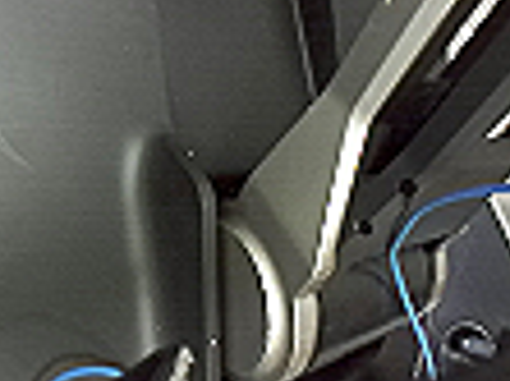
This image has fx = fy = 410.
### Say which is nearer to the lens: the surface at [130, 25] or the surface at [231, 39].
That's the surface at [130, 25].

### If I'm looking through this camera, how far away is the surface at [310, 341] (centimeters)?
25 centimetres, roughly.

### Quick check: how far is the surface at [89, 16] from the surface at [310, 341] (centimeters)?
Just about 25 centimetres.

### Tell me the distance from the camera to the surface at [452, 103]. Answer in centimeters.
The depth is 23 centimetres.

